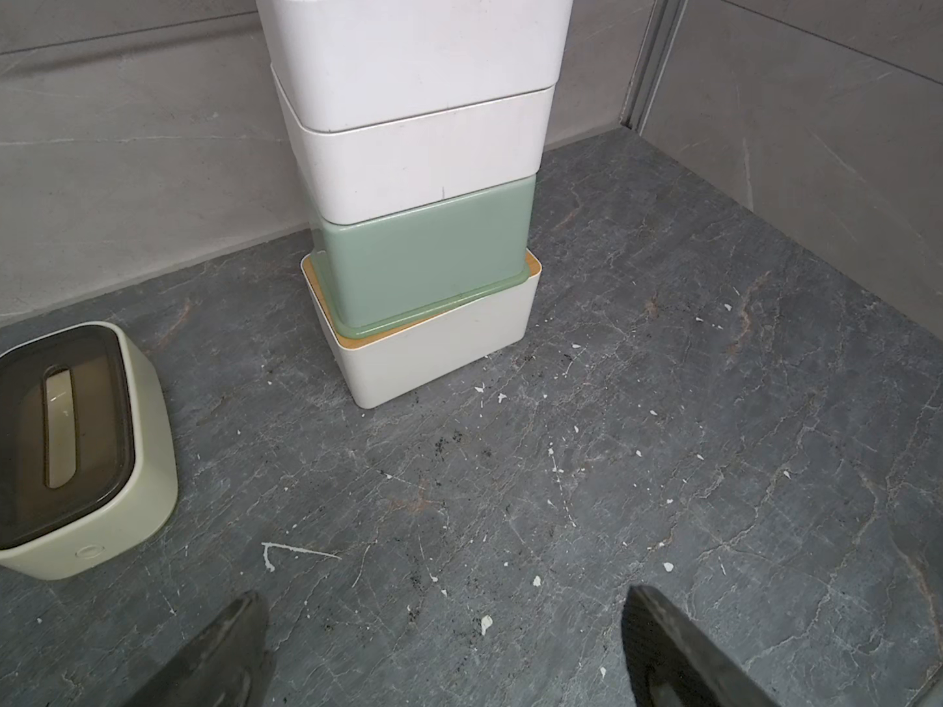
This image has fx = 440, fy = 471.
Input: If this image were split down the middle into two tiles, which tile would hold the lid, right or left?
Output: left
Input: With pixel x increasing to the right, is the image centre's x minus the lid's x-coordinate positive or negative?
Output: positive
